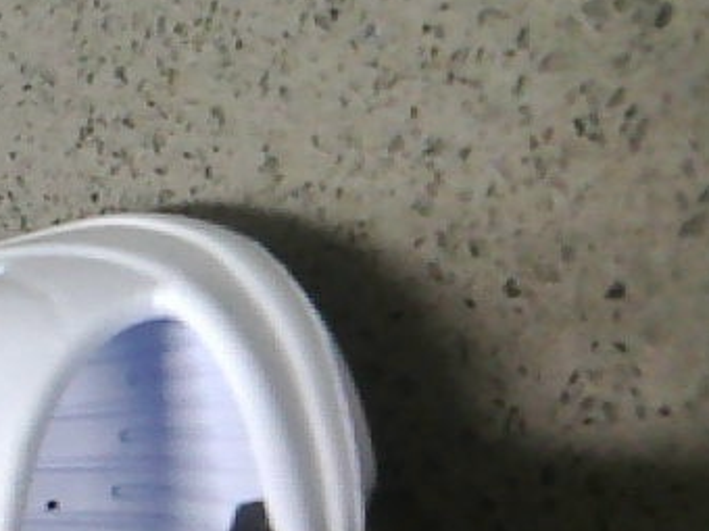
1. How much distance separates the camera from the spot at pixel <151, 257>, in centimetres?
13.5 cm
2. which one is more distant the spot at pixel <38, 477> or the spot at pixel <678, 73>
the spot at pixel <38, 477>
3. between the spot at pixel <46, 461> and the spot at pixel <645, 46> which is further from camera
the spot at pixel <46, 461>
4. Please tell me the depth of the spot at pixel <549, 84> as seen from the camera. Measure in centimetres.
13.6 cm
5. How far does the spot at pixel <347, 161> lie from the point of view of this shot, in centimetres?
15.4 cm
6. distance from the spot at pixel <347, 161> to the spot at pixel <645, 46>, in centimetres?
4.6 cm
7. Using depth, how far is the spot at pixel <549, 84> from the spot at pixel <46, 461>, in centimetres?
9.4 cm
